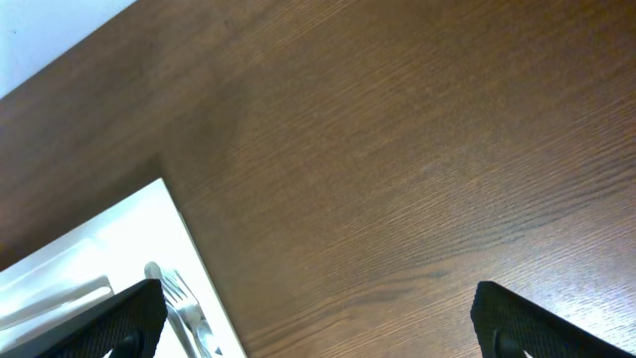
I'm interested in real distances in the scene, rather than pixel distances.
Going straight from the spot at 556,180 to the spot at 504,333 covers 26.5 cm.
Looking through the camera, the spot at 239,164 is about 34.0 cm away.
The spot at 516,273 lies at roughly 28.6 cm from the camera.
Between the spot at 556,180 and the spot at 145,159, the one that comes first in depth is the spot at 556,180.
